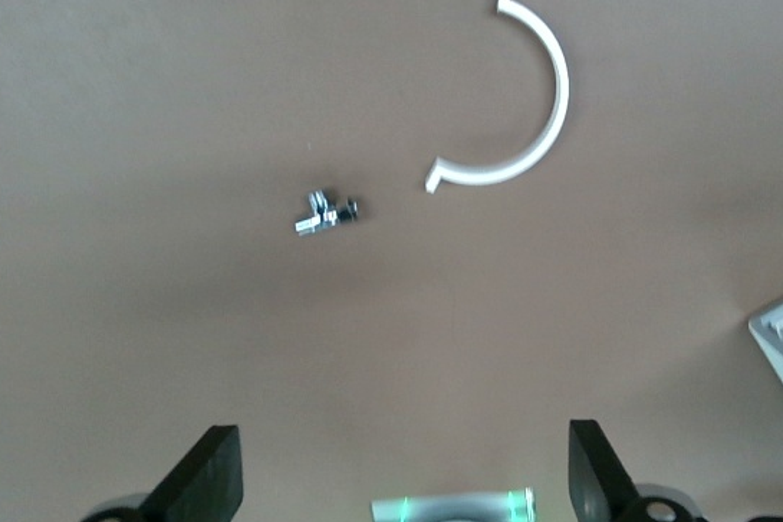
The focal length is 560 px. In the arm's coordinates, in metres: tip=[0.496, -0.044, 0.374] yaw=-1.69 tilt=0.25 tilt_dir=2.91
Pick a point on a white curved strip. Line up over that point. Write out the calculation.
White curved strip: pixel (448, 171)
Where the gripper would land: (441, 158)
Gap right in the picture ≈ 0.006 m
Gap up in the picture ≈ -0.010 m
Picture right, in the arm's axes = (cos(yaw), sin(yaw)) = (cos(-1.69), sin(-1.69)) = (-0.119, -0.993)
Picture up, in the arm's axes = (-sin(yaw), cos(yaw)) = (0.993, -0.119)
Move = gap right * picture right + gap up * picture up = 0.006 * (-0.119, -0.993) + (-0.010) * (0.993, -0.119) = (-0.011, -0.005) m
Target = tip + move = (0.496, -0.044) + (-0.011, -0.005) = (0.485, -0.049) m
Distance to move = sqrt((-0.011)^2 + (-0.005)^2) = 0.012 m
Lined up already (within 0.02 m)? 0.012 < 0.02, so yes
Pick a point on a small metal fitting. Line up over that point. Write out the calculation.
Small metal fitting: pixel (328, 214)
Where the gripper would land: (441, 158)
Gap right in the picture ≈ -0.108 m
Gap up in the picture ≈ -0.050 m
Picture right, in the arm's axes = (cos(yaw), sin(yaw)) = (cos(-1.69), sin(-1.69)) = (-0.119, -0.993)
Picture up, in the arm's axes = (-sin(yaw), cos(yaw)) = (0.993, -0.119)
Move = gap right * picture right + gap up * picture up = -0.108 * (-0.119, -0.993) + (-0.050) * (0.993, -0.119) = (-0.037, 0.113) m
Target = tip + move = (0.496, -0.044) + (-0.037, 0.113) = (0.459, 0.069) m
Distance to move = sqrt((-0.037)^2 + 0.113^2) = 0.119 m
Lined up already (within 0.02 m)? 0.119 >= 0.02, so no
